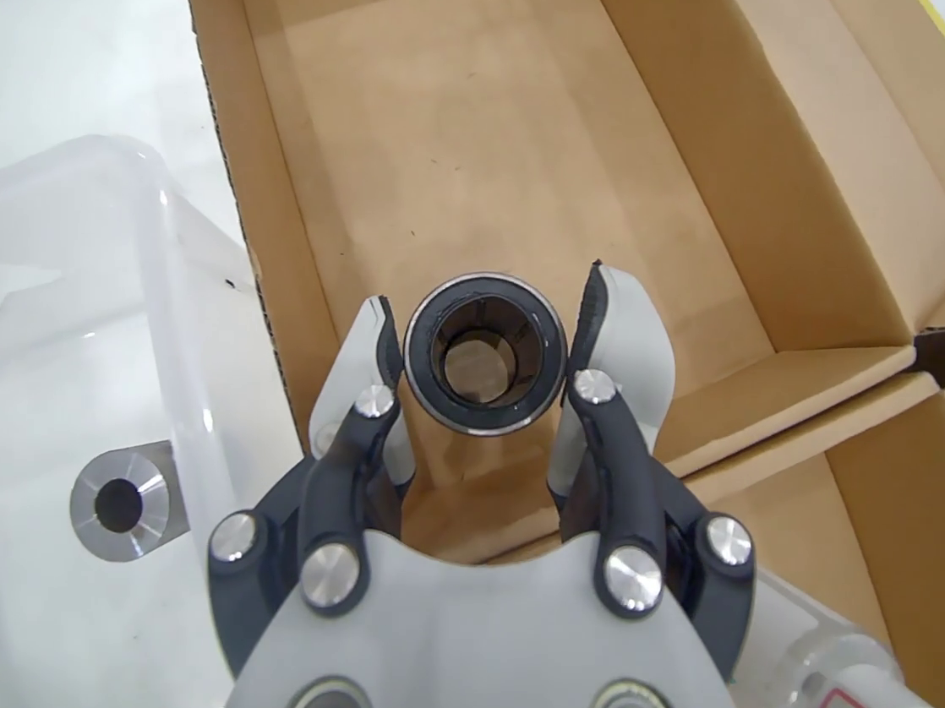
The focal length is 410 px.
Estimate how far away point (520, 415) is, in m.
0.117
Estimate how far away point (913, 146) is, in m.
0.241
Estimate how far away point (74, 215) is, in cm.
12.4
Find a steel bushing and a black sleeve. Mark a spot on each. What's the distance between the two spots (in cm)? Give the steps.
Steel bushing: pixel (122, 501), depth ≈ 13.3 cm
Black sleeve: pixel (482, 416), depth ≈ 11.6 cm
Difference across the image ≈ 13.1 cm
Depth difference = 13.3 − 11.6 = 1.7 cm
Distance = √(difference across the image² + depth difference²) = √(13.1² + 1.7²) = 13.2 cm
